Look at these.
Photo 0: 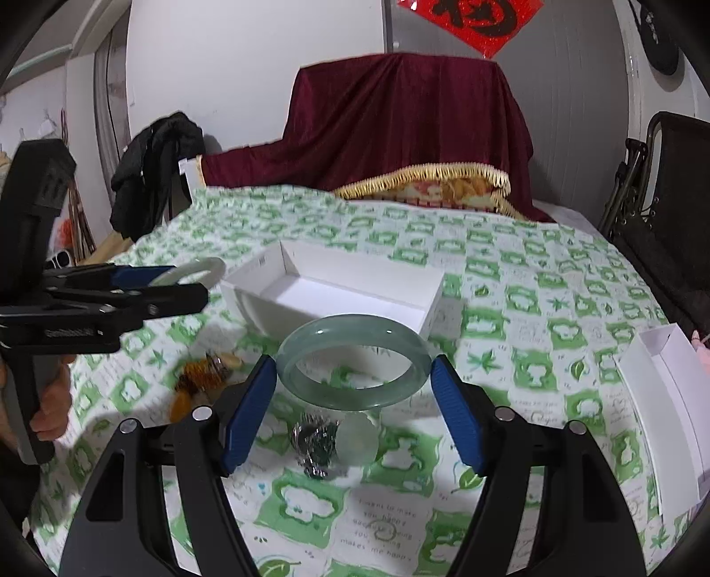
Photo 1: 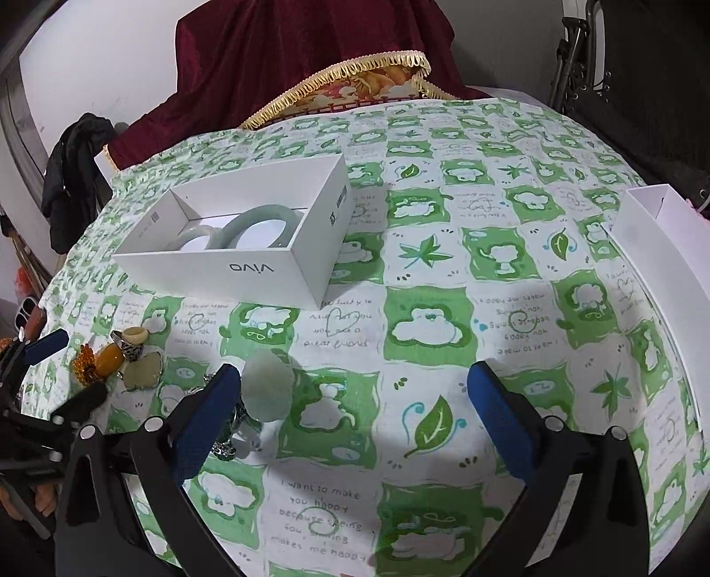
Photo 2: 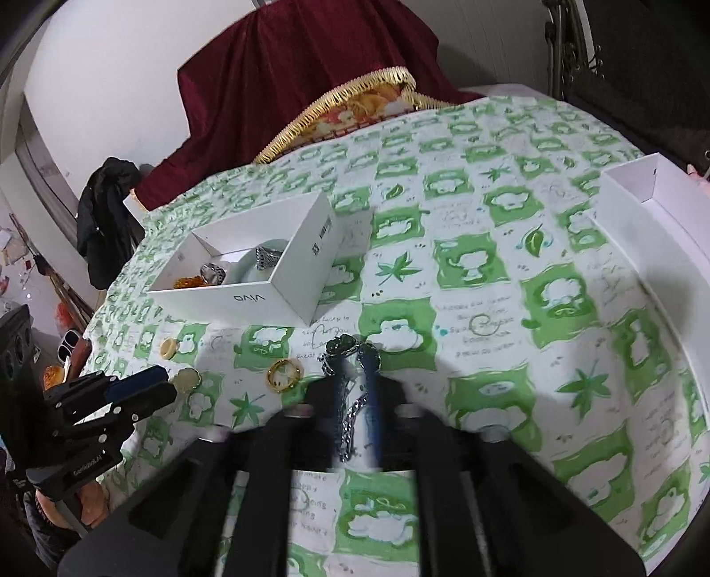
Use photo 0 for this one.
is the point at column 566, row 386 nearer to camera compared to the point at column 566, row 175 Yes
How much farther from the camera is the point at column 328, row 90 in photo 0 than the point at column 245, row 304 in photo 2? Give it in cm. 24.5 centimetres
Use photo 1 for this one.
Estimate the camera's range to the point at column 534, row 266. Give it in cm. 13.3 centimetres
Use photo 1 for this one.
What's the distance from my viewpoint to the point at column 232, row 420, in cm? 10.5 centimetres
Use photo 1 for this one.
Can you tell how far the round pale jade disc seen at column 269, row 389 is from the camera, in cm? 10.8 centimetres
